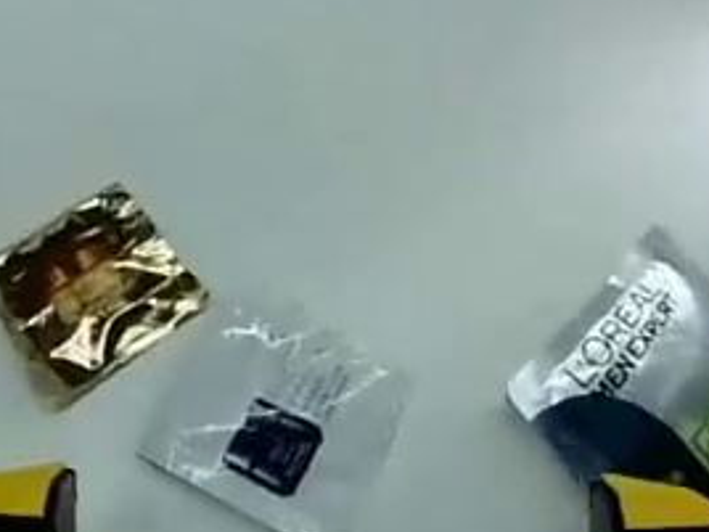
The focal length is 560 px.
true distance the round white worktop seen at 353,101 to the dark label seen at 276,432 ... 5.8 inches.
true distance pixel 123,19 to pixel 583,123 ... 9.5 inches.
true distance the crinkled gold foil sachet seen at 91,287 to pixel 427,19 ... 8.9 inches.
true distance pixel 517,530 to pixel 390,96 ... 7.3 inches.
true distance pixel 152,316 to pixel 519,361 ... 4.7 inches.
the crinkled gold foil sachet seen at 91,287 distance from lens ... 6.6 inches.
closer one (the round white worktop seen at 353,101, the dark label seen at 276,432) ... The dark label.
